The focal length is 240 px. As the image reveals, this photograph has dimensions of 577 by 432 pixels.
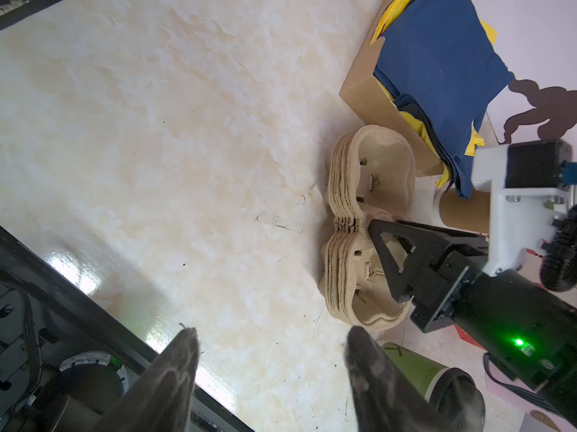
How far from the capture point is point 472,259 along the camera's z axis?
188 millimetres

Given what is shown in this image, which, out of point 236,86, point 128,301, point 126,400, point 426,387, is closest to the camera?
point 126,400

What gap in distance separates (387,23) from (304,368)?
46.1cm

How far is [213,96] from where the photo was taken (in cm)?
26.0

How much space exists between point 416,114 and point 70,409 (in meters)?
0.406

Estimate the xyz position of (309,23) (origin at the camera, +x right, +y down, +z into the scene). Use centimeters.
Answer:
(2.7, -24.1, 31.7)

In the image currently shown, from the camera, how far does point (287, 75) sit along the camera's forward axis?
0.304 meters

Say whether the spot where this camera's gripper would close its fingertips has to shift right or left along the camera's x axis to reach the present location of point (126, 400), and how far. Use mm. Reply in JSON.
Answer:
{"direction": "left", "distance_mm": 32}

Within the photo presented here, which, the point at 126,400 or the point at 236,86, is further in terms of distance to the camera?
the point at 236,86

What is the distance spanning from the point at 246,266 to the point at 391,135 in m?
0.223

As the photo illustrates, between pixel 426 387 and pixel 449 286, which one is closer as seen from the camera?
pixel 449 286

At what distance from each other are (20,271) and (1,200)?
0.186 ft

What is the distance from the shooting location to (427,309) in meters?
0.197

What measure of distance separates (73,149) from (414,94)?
1.378 ft

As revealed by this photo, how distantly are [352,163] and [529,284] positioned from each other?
161mm

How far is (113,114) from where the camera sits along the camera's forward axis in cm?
21.4

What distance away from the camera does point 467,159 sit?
382mm

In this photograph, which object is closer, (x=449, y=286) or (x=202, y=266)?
(x=449, y=286)

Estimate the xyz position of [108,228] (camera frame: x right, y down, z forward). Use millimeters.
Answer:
(-172, 11, 217)

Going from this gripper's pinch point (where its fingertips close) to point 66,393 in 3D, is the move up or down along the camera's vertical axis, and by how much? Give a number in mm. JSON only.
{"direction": "down", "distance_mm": 47}

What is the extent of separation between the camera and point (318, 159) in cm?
33.2

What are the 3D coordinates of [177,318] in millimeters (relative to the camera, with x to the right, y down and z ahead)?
(-118, 101, 251)

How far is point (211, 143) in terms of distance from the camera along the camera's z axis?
261mm

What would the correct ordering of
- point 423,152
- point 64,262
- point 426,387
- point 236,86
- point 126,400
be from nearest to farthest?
point 126,400 < point 64,262 < point 236,86 < point 426,387 < point 423,152

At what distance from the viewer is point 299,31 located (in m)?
0.310

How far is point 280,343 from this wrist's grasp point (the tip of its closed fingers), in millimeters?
240

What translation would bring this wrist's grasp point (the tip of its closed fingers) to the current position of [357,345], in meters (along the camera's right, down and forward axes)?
(0.032, -0.005, -0.007)
